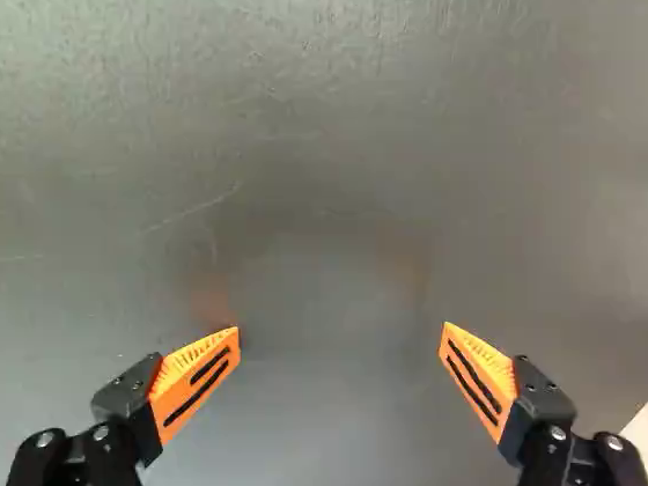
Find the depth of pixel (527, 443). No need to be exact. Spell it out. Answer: Ninety-six millimetres.
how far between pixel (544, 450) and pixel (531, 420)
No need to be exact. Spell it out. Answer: Fourteen millimetres.
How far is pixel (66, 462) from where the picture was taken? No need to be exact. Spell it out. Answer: Eighty-seven millimetres.
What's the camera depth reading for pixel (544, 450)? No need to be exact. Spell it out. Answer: Eighty-seven millimetres.
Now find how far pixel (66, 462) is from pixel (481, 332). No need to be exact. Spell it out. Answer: Two hundred twenty-seven millimetres.
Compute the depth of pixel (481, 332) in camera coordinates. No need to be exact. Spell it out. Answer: One hundred ninety millimetres.
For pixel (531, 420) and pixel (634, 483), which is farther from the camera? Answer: Pixel (531, 420).
